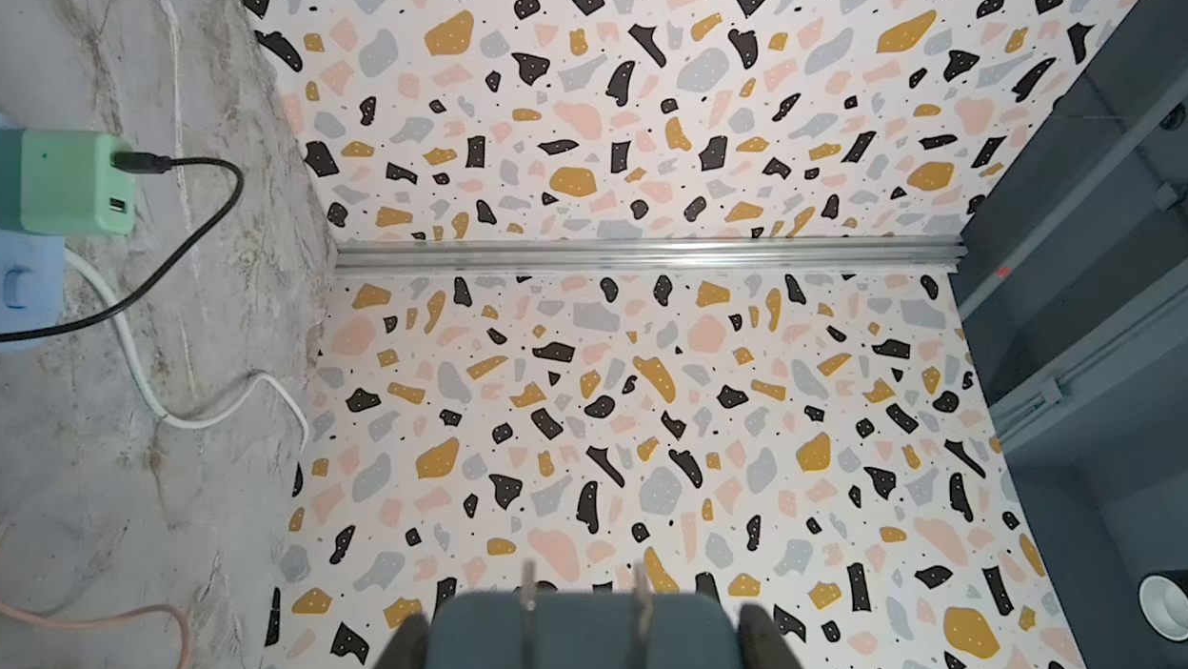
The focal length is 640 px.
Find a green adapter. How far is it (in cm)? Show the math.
Location: (57, 183)
Opposite edges: (61, 235), (64, 130)
Span in pixels = sqrt((64 - 61)**2 + (235 - 130)**2) = 105 px
True span ~ 4.2 cm
Depth = focal length * true span / span in pixels = 640 * 4.2 / 105 = 25.6 cm
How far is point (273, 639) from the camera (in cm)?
67.9
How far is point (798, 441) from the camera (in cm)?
88.1
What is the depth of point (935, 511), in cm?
85.9
